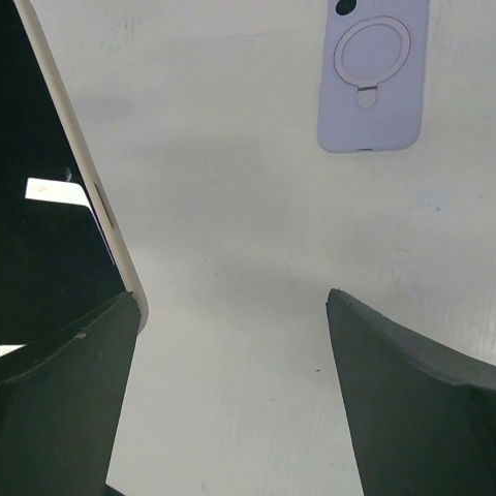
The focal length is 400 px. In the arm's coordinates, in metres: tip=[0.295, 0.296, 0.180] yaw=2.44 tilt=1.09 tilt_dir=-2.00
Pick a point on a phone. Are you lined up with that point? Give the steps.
Phone: pixel (375, 41)
Where the gripper would land if lowered straight down: (340, 306)
Offset right in the image ~ 0.037 m
Offset up in the image ~ 0.198 m
Image right, in the arm's axes = (cos(yaw), sin(yaw)) = (cos(2.44), sin(2.44)) = (-0.764, 0.645)
Image up, in the arm's axes = (-sin(yaw), cos(yaw)) = (-0.645, -0.764)
Move = offset right * image right + offset up * image up = 0.037 * (-0.764, 0.645) + 0.198 * (-0.645, -0.764) = (-0.156, -0.127) m
Goal = tip + move = (0.295, 0.296) + (-0.156, -0.127) = (0.139, 0.169) m
Length of the move = sqrt((-0.156)**2 + (-0.127)**2) = 0.201 m
Lined up (within 0.02 m)? 0.201 >= 0.02, so no
